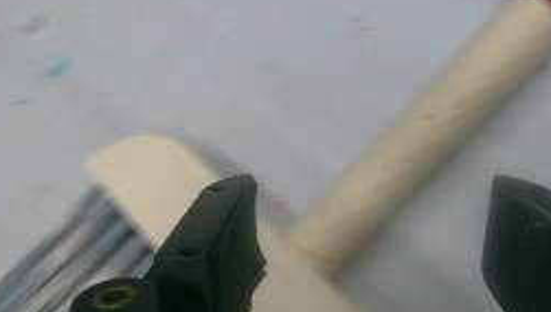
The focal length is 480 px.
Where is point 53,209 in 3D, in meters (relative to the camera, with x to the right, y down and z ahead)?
(-0.088, 0.022, 0.202)

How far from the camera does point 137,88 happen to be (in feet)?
0.710

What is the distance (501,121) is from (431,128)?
0.100ft

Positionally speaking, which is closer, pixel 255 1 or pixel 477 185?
pixel 477 185

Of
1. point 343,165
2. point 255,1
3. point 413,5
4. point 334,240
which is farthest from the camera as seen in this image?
point 255,1

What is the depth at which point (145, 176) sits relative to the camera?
0.168 m

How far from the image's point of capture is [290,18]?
209mm

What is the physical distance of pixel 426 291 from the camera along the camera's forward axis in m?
0.147

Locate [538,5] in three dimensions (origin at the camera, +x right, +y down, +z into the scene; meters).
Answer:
(0.087, -0.050, 0.153)

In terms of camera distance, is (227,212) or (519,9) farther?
(519,9)

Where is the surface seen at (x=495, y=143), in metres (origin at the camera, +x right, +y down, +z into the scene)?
(0.077, -0.004, 0.161)

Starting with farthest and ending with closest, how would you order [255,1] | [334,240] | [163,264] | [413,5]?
1. [255,1]
2. [413,5]
3. [334,240]
4. [163,264]

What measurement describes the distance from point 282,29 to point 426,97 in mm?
76

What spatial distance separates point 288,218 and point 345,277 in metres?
0.030

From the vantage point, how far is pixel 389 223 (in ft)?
0.523

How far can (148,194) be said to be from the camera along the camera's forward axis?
16.5 centimetres

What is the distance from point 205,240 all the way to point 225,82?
13.5 cm

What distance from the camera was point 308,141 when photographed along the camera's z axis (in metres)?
0.182

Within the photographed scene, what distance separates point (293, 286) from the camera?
0.446 ft

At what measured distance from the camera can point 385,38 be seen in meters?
0.192

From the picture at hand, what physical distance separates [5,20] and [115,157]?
0.130m

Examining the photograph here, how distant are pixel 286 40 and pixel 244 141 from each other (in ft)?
0.157

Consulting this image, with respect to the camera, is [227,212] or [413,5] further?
[413,5]
